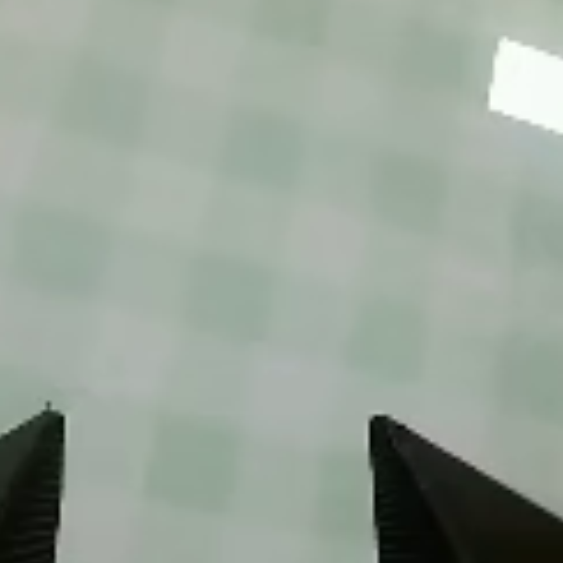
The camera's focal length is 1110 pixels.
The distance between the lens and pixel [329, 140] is 52 centimeters.
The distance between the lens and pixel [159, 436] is 46 centimeters.
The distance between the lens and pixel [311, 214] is 51 centimeters.
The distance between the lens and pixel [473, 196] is 53 centimeters.
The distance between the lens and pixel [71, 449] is 45 centimeters.
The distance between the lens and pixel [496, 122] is 55 centimeters.
